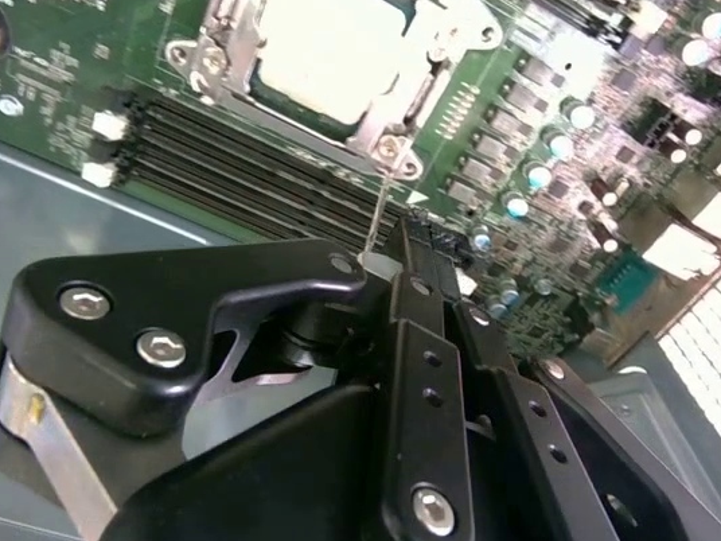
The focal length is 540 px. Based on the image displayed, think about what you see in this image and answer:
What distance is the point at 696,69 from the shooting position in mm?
189

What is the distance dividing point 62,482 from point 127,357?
20 mm

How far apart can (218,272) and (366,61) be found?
0.121 metres

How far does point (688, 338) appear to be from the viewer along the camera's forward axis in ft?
0.647

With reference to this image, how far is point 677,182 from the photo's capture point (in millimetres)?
208

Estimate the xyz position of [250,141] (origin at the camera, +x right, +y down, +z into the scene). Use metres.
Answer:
(-0.042, -0.049, 0.208)

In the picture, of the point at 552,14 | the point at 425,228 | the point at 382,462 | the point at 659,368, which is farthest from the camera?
the point at 659,368

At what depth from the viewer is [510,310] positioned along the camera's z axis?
0.249m

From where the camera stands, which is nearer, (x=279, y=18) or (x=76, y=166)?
(x=279, y=18)

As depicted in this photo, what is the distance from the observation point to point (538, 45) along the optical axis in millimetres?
188

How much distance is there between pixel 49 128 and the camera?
0.209 meters

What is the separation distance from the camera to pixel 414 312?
107mm

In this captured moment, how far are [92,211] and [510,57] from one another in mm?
167

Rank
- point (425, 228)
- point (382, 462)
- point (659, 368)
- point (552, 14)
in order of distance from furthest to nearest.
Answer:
point (659, 368)
point (552, 14)
point (425, 228)
point (382, 462)

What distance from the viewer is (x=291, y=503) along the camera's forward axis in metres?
0.063

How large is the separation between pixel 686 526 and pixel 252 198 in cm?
18.3

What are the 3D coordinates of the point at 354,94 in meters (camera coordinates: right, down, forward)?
(-0.002, -0.062, 0.192)

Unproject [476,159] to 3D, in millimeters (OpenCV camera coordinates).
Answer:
(45, -43, 206)

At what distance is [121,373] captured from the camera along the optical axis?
67mm

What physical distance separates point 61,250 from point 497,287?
0.575ft

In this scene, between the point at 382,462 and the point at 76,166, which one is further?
the point at 76,166
